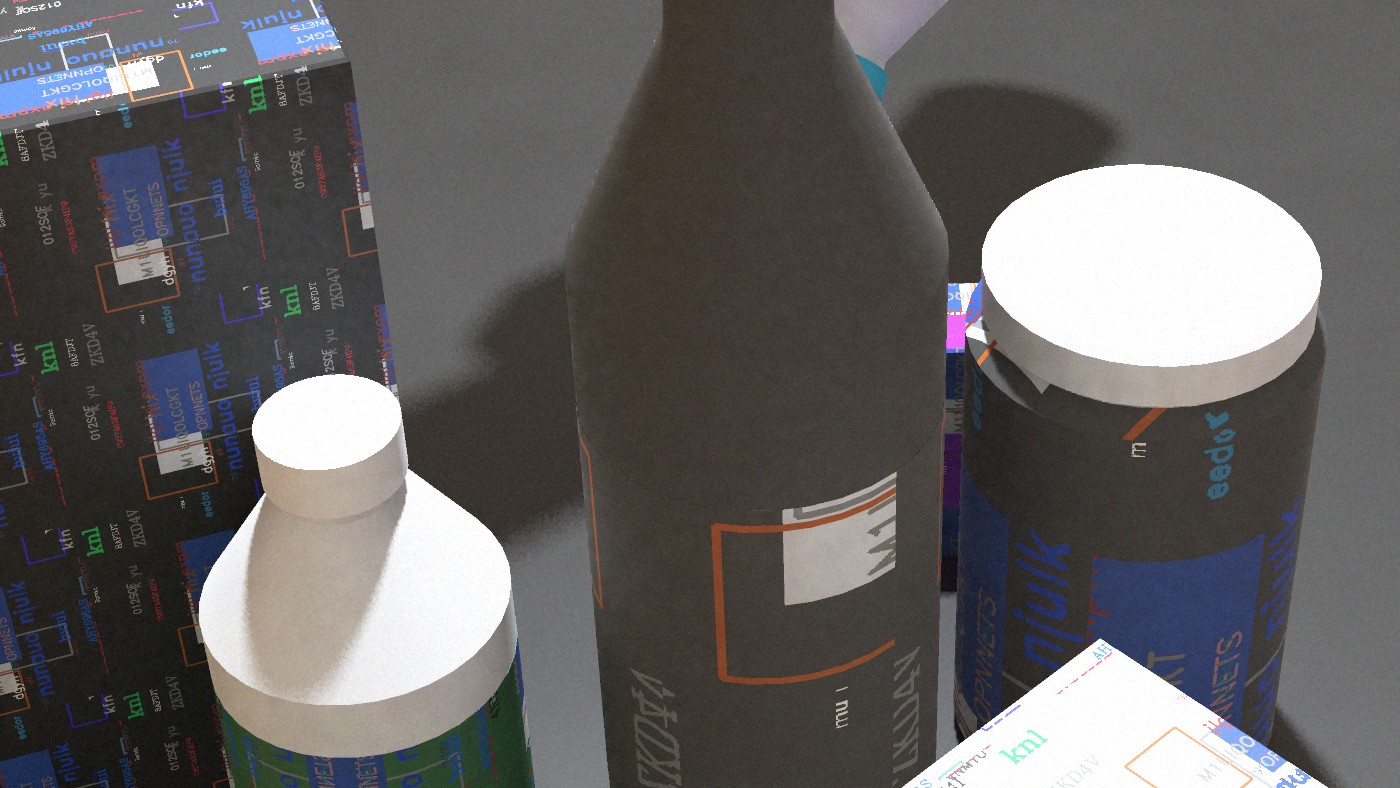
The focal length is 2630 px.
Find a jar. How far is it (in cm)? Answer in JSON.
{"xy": [1136, 438], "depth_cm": 56.2}
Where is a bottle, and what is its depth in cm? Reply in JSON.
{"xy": [361, 613], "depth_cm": 53.3}
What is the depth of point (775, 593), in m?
0.527
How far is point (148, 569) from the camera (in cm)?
59.9
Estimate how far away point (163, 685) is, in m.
0.621
